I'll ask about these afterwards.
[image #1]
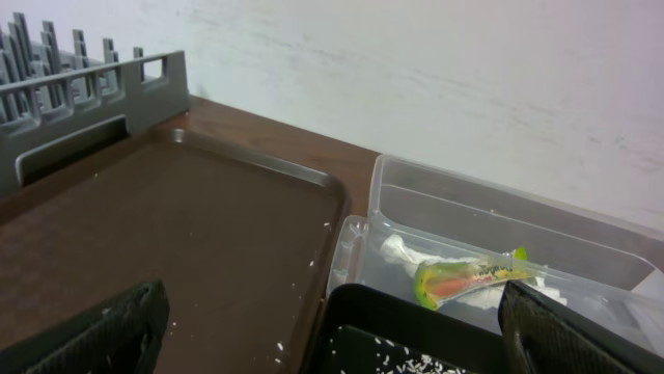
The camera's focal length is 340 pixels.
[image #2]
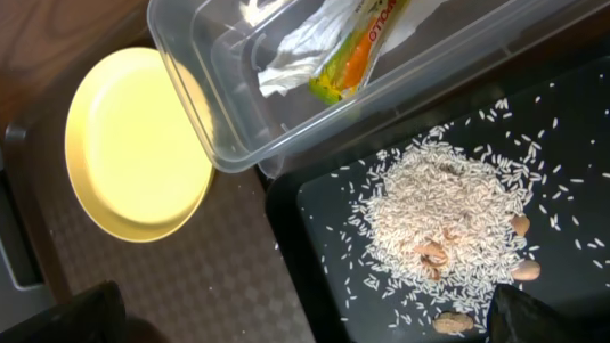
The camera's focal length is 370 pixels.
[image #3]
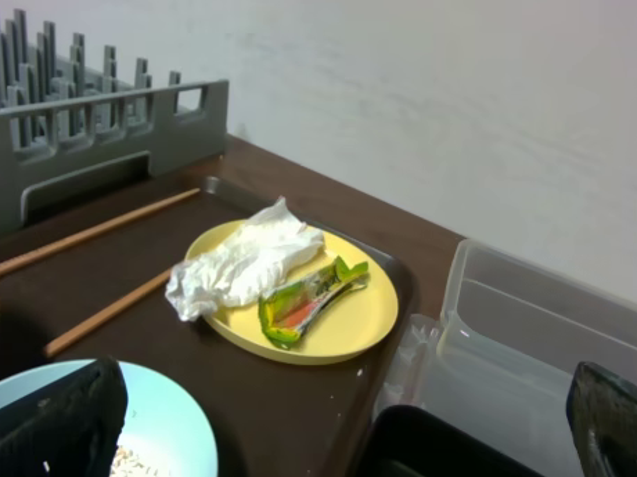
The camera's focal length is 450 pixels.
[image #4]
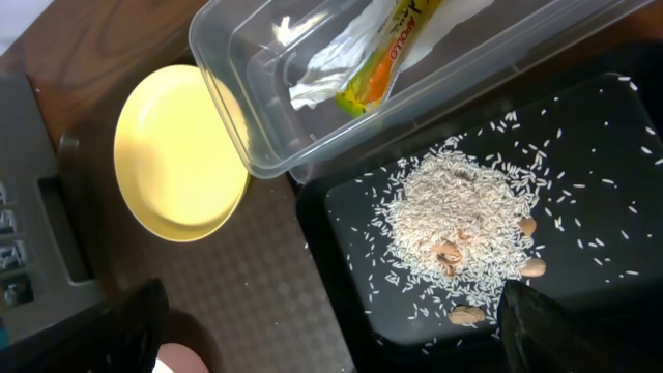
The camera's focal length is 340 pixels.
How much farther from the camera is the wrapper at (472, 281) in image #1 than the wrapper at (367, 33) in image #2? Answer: 6.9 centimetres.
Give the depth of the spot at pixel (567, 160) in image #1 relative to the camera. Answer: 55.0 centimetres.
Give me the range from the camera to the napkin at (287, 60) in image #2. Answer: 28.5 centimetres.
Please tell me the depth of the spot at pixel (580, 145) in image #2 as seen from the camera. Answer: 24.2 centimetres.
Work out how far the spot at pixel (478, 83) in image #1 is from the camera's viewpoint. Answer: 53.1 centimetres.
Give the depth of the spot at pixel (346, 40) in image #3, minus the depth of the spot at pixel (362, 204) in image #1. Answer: 12.6 centimetres.
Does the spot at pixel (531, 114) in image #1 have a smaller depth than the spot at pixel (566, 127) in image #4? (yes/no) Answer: No.
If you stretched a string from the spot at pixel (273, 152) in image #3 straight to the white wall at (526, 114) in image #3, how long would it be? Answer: 35.5 centimetres.
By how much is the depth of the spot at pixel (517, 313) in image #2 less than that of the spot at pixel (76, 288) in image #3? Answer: 26.1 centimetres.
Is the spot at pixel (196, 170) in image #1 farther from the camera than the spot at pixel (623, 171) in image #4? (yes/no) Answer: Yes.
